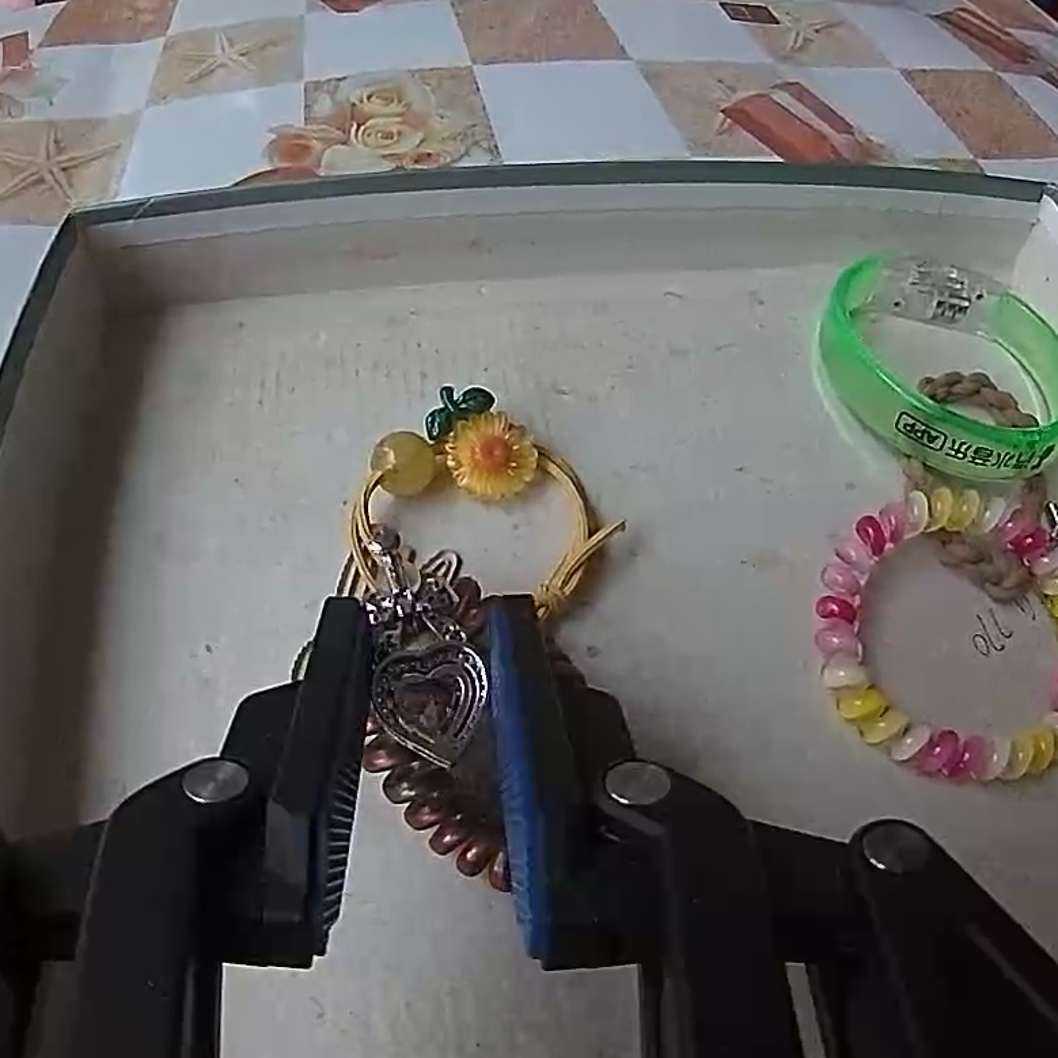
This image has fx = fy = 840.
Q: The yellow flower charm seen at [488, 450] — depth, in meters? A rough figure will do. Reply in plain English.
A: The yellow flower charm seen at [488, 450] is at a depth of 0.18 m.
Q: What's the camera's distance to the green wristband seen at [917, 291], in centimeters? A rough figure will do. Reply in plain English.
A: Relative to the camera, the green wristband seen at [917, 291] sits at a depth of 21 cm.
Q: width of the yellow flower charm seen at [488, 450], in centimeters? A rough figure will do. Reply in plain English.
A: The breadth of the yellow flower charm seen at [488, 450] is about 2 cm.
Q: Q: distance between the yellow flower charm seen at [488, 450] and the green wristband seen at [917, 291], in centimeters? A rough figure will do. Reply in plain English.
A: The vector from the yellow flower charm seen at [488, 450] to the green wristband seen at [917, 291] has a length of 14 cm.
